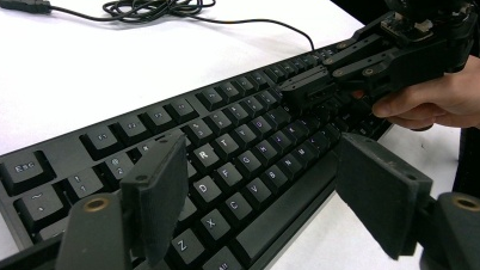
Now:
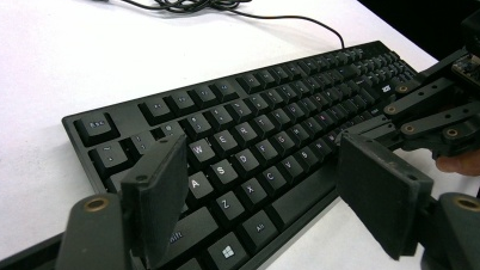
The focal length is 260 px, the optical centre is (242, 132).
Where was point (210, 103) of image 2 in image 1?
[165, 126]
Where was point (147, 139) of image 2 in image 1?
[89, 177]
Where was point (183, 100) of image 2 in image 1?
[133, 127]
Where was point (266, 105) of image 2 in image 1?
[229, 123]
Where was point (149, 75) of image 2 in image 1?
[98, 97]
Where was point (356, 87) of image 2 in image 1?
hidden
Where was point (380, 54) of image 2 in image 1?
hidden
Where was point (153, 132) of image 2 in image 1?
[96, 168]
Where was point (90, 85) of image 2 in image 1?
[25, 115]
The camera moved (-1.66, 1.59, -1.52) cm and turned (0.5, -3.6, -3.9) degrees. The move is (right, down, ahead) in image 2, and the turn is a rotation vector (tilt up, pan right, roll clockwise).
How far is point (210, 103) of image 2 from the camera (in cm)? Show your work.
Match in image 1: (165, 126)
Lens distortion: small
Corrected for the turn = (165, 126) rotated by (-0.5, 3.6, 3.9) degrees = (183, 124)
Disparity in x = 183 - 210 = -27 px
Pixels from centre = 183 - 242 = -59 px
Depth = (focal length × move right - pixels from centre × move ahead) / disparity = (260 × (-1.66) - (-59) × (-1.52)) / (-27) = (-431.6 - 89.68) / (-27) = -521.28 / (-27) = 19.3 cm
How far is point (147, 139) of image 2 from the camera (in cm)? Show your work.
Match in image 1: (89, 177)
Lens distortion: small
Corrected for the turn = (89, 177) rotated by (-0.5, 3.6, 3.9) degrees = (107, 168)
Disparity in x = 107 - 147 = -40 px
Pixels from centre = 107 - 242 = -135 px
Depth = (focal length × move right - pixels from centre × move ahead) / disparity = (260 × (-1.66) - (-135) × (-1.52)) / (-40) = (-431.6 - 205.2) / (-40) = -636.8 / (-40) = 15.9 cm
